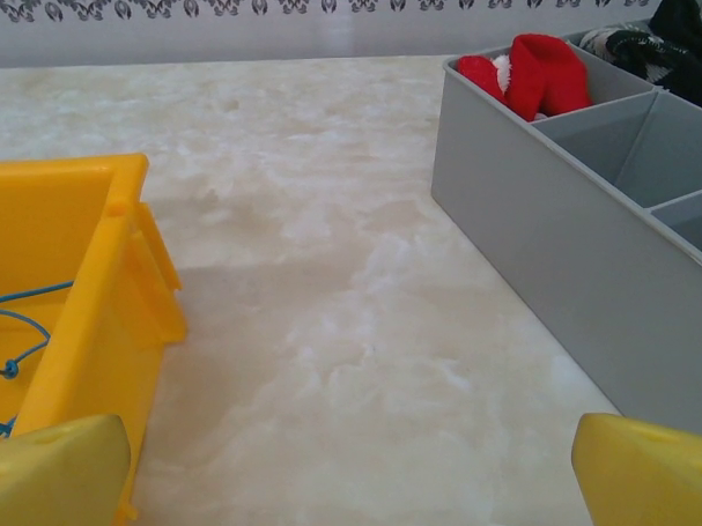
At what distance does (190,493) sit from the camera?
0.163 meters

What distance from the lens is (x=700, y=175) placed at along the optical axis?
0.616 feet

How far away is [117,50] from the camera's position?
0.414 m

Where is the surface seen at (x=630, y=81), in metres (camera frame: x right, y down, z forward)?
(0.130, -0.084, 0.210)

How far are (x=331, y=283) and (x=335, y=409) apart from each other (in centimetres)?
6.7

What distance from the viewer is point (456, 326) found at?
21.1 cm

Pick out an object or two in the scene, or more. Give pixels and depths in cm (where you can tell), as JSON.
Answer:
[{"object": "yellow bin", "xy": [85, 274], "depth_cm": 13.4}, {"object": "blue cable", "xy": [10, 369]}]

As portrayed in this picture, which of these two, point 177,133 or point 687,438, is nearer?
point 687,438

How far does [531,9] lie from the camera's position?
15.73 inches

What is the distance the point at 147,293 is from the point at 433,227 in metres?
0.154

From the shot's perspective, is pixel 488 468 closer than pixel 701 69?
Yes

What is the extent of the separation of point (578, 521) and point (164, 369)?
172 millimetres

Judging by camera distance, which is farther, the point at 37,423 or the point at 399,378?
the point at 399,378

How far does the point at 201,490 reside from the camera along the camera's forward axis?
16.4 cm

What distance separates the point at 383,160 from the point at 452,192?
0.069 meters

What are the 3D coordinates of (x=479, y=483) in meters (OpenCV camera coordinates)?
(0.047, 0.080, 0.164)

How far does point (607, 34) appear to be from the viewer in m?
0.221

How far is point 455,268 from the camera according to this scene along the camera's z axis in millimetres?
236
